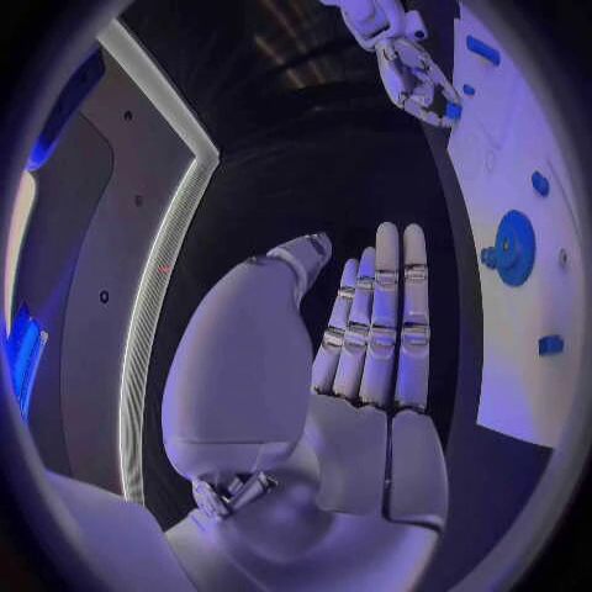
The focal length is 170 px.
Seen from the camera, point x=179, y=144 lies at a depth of 117.7 cm.
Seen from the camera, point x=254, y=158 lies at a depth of 113.6 cm.
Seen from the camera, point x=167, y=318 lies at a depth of 106.0 cm.
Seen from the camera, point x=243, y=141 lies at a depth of 134.1 cm.
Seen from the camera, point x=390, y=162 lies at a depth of 67.7 cm.
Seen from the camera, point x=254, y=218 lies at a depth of 92.5 cm.
